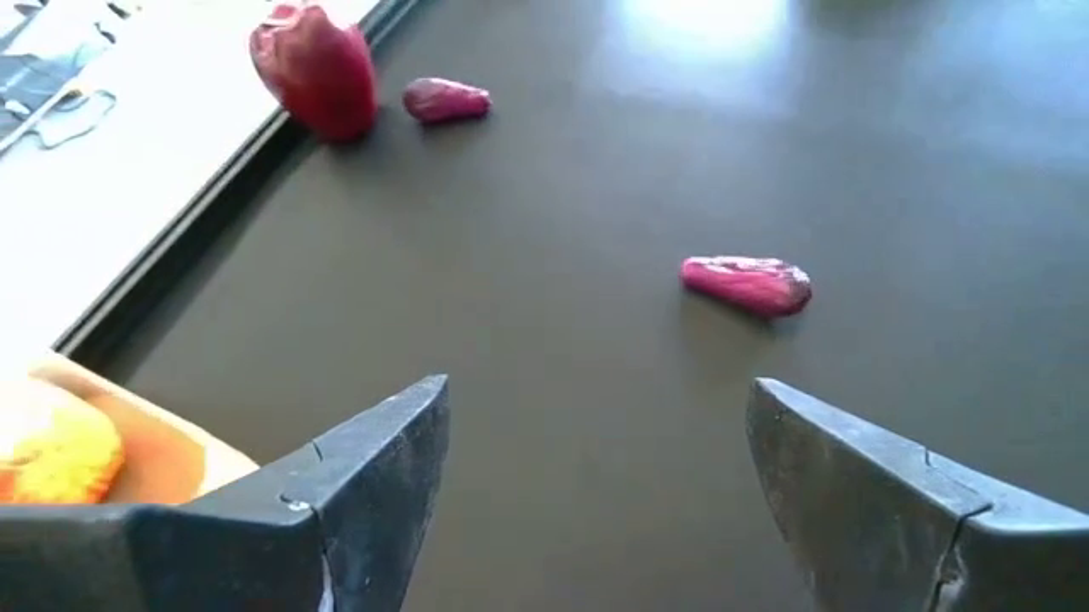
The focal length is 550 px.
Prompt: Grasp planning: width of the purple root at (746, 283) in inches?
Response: 1.0 inches.

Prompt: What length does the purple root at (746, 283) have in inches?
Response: 2.2 inches.

